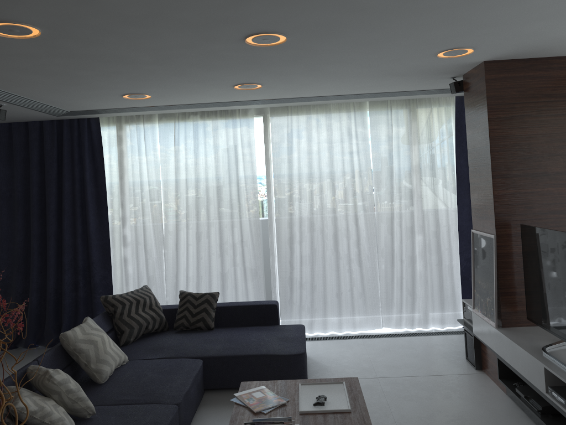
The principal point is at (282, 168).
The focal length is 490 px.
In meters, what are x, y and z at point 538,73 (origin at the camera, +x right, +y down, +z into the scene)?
(1.97, -0.74, 3.77)

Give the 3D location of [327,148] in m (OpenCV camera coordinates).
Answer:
(0.50, -0.23, 5.47)

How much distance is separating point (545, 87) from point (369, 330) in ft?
10.2

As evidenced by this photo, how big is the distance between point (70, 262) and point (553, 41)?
16.9ft

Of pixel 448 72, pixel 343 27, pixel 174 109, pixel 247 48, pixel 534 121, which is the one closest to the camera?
pixel 343 27

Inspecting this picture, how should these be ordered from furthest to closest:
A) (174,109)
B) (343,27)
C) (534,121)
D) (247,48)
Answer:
(174,109) → (534,121) → (247,48) → (343,27)

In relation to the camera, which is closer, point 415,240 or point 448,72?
point 448,72

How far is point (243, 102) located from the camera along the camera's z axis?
16.6 feet

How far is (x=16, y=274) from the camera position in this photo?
5.51 m

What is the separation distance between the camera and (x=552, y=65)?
3762 mm

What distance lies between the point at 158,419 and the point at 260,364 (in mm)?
1197

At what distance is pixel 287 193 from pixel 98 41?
3.10 meters

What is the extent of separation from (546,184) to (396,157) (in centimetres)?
191

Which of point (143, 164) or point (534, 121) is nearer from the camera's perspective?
point (534, 121)

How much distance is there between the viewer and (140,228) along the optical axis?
560cm

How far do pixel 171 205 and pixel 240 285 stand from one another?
1.21 m

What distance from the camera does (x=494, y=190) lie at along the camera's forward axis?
3750 millimetres

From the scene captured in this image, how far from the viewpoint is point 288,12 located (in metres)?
2.49

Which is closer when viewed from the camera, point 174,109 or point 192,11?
point 192,11

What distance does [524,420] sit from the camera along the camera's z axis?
130 inches

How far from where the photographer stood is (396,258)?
17.9ft

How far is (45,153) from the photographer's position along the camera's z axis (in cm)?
554

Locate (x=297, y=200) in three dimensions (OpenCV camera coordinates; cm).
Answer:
(16, 36, 551)
